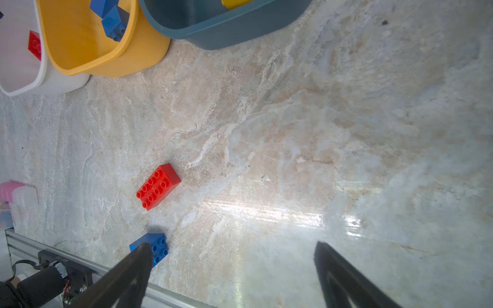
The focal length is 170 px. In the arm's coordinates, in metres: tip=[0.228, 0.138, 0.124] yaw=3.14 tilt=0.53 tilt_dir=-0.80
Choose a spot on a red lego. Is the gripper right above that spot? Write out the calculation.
Red lego: pixel (158, 186)
Going straight down, the gripper lands at: (269, 191)
Gap right in the picture ≈ -0.147 m
Gap up in the picture ≈ -0.004 m
Picture right, in the arm's axes = (cos(yaw), sin(yaw)) = (cos(3.14), sin(3.14)) = (-1.000, 0.002)
Picture up, in the arm's axes = (-sin(yaw), cos(yaw)) = (-0.002, -1.000)
Move = gap right · picture right + gap up · picture up = -0.147 · (-1.000, 0.002) + (-0.004) · (-0.002, -1.000) = (0.147, 0.004) m
New position = tip + move = (0.228, 0.138) + (0.147, 0.004) = (0.375, 0.142) m
Distance to move = √(0.147² + 0.004²) = 0.147 m
Lined up (within 0.02 m)? 0.147 ≥ 0.02, so no
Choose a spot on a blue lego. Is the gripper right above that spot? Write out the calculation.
Blue lego: pixel (157, 246)
Going straight down, the gripper lands at: (269, 191)
Gap right in the picture ≈ -0.161 m
Gap up in the picture ≈ -0.092 m
Picture right, in the arm's axes = (cos(yaw), sin(yaw)) = (cos(3.14), sin(3.14)) = (-1.000, 0.002)
Picture up, in the arm's axes = (-sin(yaw), cos(yaw)) = (-0.002, -1.000)
Move = gap right · picture right + gap up · picture up = -0.161 · (-1.000, 0.002) + (-0.092) · (-0.002, -1.000) = (0.161, 0.092) m
New position = tip + move = (0.228, 0.138) + (0.161, 0.092) = (0.389, 0.230) m
Distance to move = √(0.161² + 0.092²) = 0.185 m
Lined up (within 0.02 m)? 0.185 ≥ 0.02, so no
